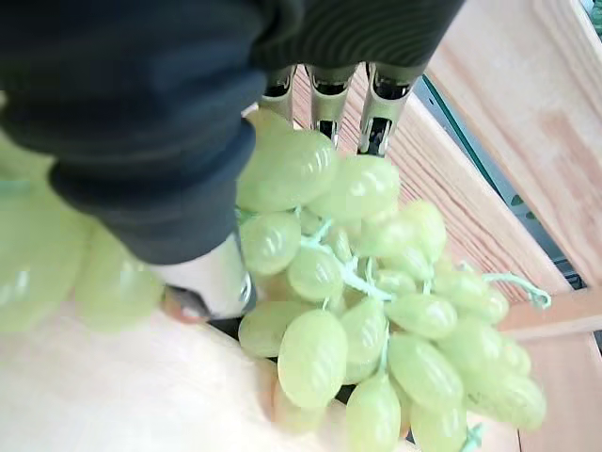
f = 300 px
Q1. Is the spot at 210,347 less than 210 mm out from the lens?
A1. Yes

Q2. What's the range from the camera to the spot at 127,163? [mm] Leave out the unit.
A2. 45

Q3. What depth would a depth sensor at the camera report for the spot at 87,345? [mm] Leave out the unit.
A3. 96

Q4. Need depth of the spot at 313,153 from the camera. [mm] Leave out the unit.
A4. 108

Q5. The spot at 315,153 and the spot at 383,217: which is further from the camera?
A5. spot at 383,217

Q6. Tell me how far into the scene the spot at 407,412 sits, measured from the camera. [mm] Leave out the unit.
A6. 136

